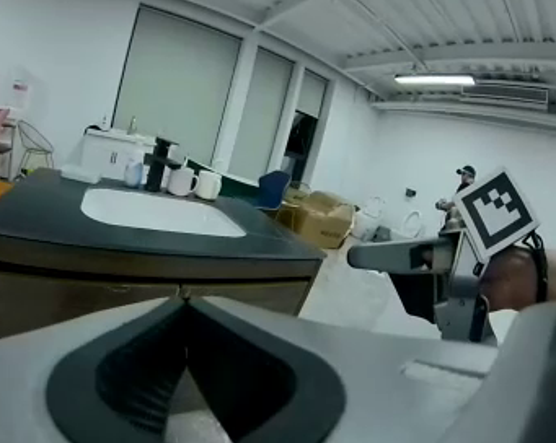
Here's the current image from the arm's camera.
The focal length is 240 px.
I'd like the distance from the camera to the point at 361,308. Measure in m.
2.24 m
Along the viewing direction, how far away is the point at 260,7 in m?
2.73 m
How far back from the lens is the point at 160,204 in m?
0.69 m
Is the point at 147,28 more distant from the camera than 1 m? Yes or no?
Yes
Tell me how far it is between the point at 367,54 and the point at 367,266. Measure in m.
4.58 m
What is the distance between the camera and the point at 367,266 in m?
0.29 m
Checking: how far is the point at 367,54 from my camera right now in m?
3.67 m
